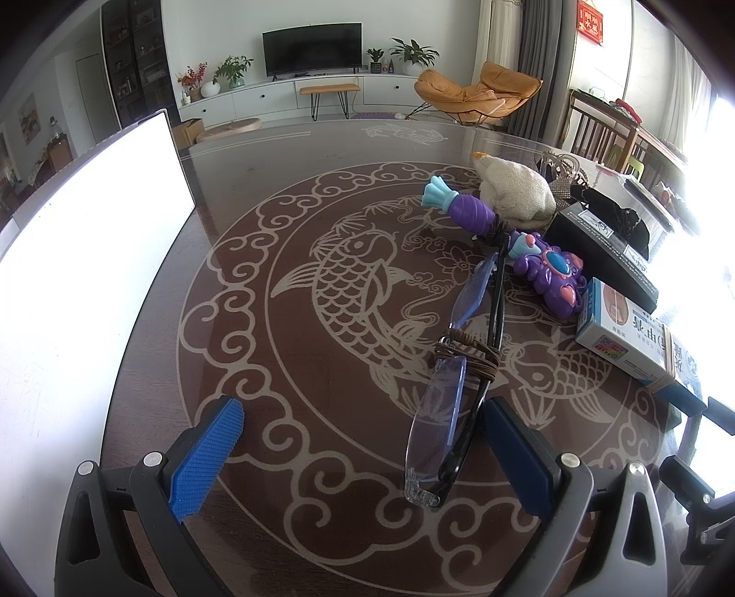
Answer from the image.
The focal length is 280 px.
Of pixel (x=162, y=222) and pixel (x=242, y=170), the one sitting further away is pixel (x=242, y=170).
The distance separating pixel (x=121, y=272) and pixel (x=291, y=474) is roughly 0.152 meters.
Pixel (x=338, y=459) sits 0.102 meters from the camera.
